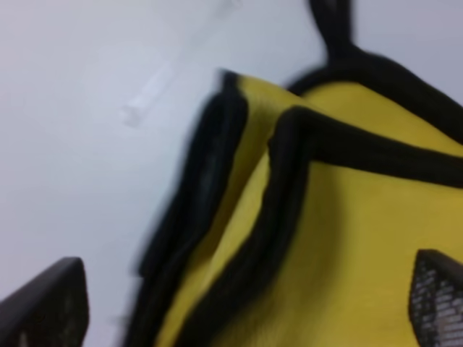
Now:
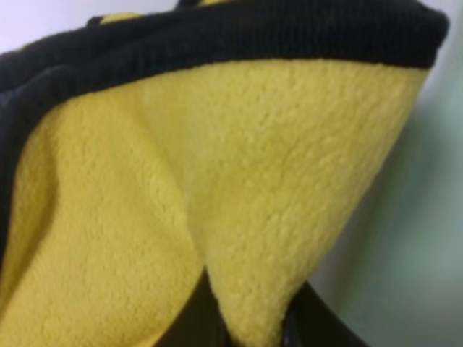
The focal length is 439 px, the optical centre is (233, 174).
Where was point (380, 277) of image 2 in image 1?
out of view
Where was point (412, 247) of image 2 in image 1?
out of view
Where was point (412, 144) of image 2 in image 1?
out of view
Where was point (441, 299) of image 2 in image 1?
out of view
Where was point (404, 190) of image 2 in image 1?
out of view
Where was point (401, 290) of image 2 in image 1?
out of view
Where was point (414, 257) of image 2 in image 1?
out of view
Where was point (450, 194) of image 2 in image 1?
out of view
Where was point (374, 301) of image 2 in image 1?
out of view
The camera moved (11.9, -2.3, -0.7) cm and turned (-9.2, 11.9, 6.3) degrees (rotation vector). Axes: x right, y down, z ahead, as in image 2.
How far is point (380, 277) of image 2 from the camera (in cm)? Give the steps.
In image 1: out of view, so can't triangulate
Depth ≈ 19.8 cm
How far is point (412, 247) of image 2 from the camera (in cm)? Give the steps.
In image 1: out of view, so can't triangulate
Depth ≈ 19.3 cm
